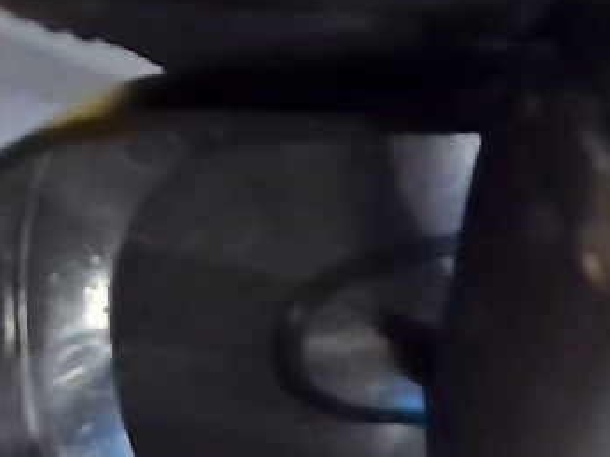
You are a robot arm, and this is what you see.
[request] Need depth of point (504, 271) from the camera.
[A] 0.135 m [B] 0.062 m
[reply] B
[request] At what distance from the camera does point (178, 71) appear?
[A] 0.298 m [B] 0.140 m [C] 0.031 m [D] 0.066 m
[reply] D
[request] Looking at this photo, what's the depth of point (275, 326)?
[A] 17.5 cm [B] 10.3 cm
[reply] B
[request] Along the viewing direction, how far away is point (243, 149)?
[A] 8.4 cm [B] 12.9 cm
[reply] A
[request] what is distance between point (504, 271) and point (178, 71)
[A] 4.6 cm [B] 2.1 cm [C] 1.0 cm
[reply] A
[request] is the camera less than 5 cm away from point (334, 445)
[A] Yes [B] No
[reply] B
